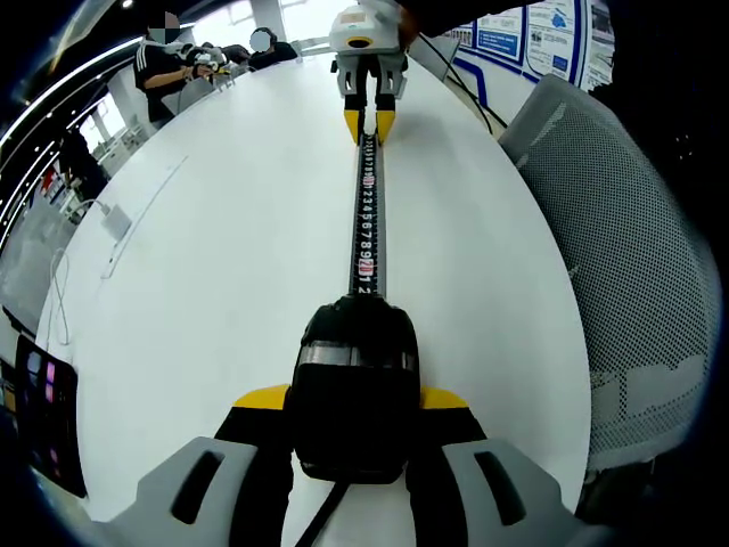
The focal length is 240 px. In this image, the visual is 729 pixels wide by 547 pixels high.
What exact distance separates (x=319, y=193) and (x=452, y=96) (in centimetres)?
44.7

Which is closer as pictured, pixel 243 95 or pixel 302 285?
pixel 302 285

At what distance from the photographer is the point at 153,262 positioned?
8.65 inches

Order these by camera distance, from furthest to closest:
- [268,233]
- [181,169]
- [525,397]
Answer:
[181,169]
[268,233]
[525,397]

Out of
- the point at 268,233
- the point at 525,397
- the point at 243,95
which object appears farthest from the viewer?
the point at 243,95

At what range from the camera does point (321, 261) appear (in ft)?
0.669

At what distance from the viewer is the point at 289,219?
23.2 centimetres

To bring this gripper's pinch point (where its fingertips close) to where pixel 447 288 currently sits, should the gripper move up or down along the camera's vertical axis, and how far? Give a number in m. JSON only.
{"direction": "up", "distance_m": 0.049}

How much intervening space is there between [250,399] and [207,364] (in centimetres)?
10.2

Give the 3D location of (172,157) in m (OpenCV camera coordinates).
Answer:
(-0.442, -0.284, 0.393)

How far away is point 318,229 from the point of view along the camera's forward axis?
22.1cm

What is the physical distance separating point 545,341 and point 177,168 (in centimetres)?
62.7

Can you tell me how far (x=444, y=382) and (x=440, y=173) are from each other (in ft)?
0.727

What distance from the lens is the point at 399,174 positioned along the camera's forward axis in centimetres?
25.3

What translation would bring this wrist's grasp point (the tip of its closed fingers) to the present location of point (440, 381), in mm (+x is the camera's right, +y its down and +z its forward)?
(54, 14, 36)

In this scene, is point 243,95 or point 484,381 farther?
point 243,95

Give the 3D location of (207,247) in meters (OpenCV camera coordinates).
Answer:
(-0.163, -0.032, 0.224)

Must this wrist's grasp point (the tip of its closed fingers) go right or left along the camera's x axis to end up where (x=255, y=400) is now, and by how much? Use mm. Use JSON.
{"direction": "left", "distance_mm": 48}

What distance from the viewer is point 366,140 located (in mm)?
282

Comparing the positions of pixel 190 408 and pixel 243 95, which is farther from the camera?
pixel 243 95

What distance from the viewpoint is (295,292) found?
0.192 m

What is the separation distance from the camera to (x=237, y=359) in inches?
6.38

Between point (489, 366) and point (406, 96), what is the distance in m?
0.518

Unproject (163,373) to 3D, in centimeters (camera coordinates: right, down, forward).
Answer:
(-17.5, 8.6, 15.1)

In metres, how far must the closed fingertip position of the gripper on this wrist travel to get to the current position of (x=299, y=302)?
0.096

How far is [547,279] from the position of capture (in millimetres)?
177

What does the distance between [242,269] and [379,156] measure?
203 millimetres
